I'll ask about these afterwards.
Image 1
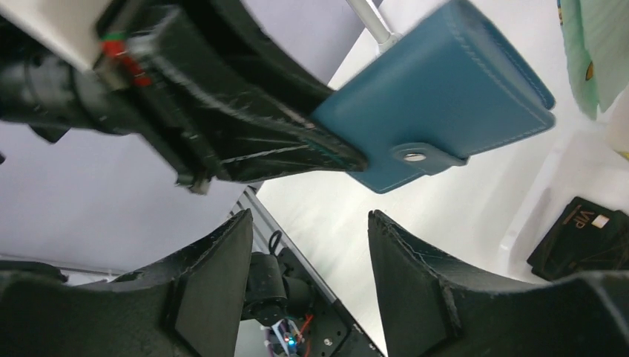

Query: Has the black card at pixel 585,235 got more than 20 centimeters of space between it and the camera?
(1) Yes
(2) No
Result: 1
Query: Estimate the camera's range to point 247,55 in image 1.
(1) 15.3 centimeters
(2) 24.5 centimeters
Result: 1
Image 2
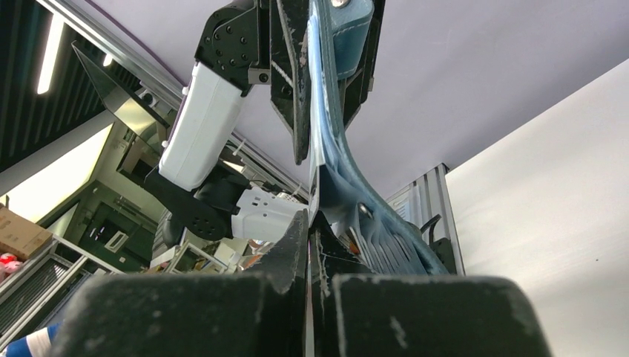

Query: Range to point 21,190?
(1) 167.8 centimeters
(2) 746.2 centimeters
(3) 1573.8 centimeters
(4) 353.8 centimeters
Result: 4
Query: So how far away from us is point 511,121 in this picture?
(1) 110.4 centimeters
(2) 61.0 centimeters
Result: 2
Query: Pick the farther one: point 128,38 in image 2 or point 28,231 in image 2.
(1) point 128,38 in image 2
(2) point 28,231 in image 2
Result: 2
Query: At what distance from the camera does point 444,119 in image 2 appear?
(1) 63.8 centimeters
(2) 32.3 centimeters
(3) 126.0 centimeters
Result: 1
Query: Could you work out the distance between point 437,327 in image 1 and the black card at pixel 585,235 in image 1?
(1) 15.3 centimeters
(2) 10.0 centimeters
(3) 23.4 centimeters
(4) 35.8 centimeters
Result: 4
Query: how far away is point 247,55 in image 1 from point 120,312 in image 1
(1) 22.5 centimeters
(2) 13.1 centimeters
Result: 2
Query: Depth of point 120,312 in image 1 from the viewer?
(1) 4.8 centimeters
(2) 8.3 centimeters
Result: 1
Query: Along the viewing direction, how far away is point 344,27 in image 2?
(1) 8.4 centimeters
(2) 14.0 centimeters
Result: 2
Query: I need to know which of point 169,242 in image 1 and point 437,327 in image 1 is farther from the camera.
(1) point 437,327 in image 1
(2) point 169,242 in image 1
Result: 2
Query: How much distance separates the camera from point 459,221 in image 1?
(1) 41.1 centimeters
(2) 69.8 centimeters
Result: 1
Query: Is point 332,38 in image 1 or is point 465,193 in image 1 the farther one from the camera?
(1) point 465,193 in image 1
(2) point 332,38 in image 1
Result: 2
